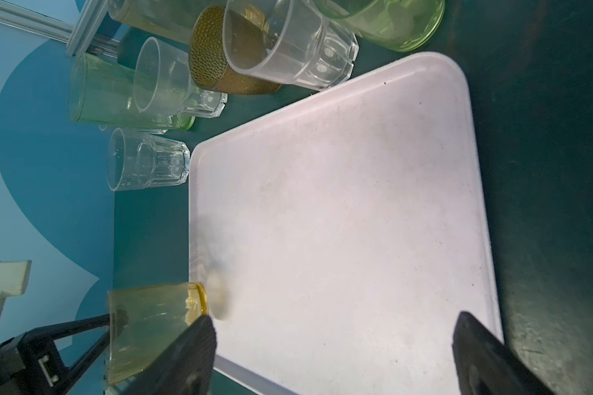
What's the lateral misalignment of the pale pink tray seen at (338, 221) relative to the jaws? Right: 8 mm
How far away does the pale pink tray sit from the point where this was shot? 251 mm
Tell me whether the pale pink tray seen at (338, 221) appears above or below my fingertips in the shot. Above
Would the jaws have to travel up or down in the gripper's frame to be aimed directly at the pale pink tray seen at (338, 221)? Down
